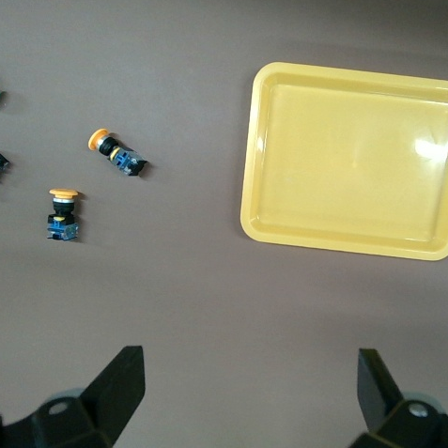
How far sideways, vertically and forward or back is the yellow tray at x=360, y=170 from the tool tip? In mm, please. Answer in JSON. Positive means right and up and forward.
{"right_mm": 142, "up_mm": 96, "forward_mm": 415}
